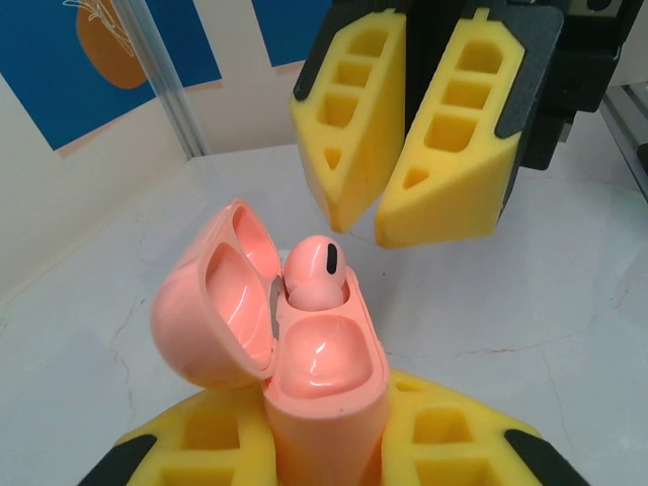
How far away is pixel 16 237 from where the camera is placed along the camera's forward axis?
55.0 cm

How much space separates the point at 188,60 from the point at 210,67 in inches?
1.81

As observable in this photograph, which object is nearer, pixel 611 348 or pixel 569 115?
pixel 569 115

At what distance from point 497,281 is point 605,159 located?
0.225 meters

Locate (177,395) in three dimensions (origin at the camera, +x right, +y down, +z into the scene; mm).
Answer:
(-115, 120, 309)

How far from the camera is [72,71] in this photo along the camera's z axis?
63.0cm

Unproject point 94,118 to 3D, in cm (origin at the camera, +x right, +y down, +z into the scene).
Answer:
(-38.7, -20.7, 66.3)

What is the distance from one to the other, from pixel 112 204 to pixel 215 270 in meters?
0.714

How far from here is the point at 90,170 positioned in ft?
2.149

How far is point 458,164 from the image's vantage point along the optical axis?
0.316 ft

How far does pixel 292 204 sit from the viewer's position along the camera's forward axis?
52.8 cm

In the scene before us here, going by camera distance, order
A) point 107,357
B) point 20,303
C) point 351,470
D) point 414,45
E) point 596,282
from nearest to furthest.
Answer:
point 351,470
point 414,45
point 596,282
point 107,357
point 20,303

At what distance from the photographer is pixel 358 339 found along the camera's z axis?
0.071m

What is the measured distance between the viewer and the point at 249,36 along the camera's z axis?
695mm

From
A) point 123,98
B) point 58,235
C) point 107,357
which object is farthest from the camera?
point 123,98

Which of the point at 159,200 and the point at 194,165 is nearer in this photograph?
the point at 159,200

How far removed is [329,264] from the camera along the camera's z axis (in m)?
0.085

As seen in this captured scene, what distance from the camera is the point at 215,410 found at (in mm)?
73

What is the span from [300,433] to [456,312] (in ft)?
0.871

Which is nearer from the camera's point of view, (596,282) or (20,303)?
(596,282)

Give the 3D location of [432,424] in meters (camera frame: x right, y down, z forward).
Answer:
(0.020, 0.034, 0.073)

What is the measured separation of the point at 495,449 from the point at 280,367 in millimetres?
36

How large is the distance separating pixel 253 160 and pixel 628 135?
53.7 cm
